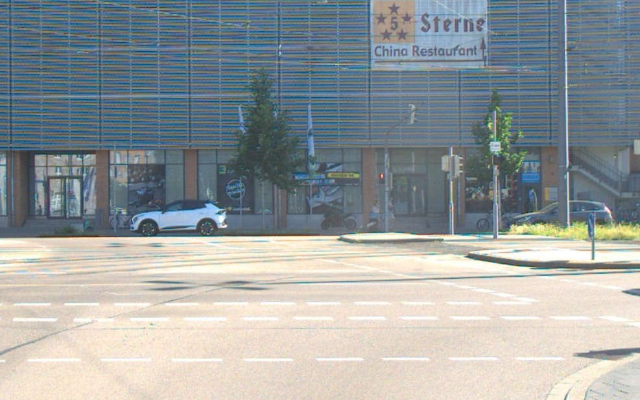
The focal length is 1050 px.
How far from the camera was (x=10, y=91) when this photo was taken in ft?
203

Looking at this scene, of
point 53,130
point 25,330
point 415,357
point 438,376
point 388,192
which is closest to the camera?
point 438,376

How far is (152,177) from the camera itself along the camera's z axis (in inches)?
2467

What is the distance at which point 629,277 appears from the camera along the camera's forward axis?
65.5 feet

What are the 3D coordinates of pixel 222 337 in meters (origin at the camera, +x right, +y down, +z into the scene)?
(-1.07, 1.44, 11.50)

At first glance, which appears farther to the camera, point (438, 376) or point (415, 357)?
point (415, 357)

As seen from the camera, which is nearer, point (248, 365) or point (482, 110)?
point (248, 365)

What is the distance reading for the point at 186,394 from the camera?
8296 mm

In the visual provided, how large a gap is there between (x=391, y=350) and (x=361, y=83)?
52661 millimetres

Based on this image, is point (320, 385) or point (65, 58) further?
point (65, 58)

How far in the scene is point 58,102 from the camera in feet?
203

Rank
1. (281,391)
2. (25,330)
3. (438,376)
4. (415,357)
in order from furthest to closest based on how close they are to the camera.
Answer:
(25,330), (415,357), (438,376), (281,391)

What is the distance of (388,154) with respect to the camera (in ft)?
181

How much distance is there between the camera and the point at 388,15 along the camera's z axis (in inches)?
2473

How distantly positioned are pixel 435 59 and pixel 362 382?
5512cm

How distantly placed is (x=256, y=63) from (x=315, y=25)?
414cm

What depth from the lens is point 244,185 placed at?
6298 cm

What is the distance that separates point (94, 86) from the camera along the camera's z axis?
61883mm

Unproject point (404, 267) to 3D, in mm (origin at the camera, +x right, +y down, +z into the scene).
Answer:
(1763, 1355, 22239)

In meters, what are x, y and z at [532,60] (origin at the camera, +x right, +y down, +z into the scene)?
(12.63, -7.94, 63.52)

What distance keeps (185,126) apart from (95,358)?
173ft

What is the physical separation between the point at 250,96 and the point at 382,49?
8.32m

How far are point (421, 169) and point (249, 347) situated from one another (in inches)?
2187
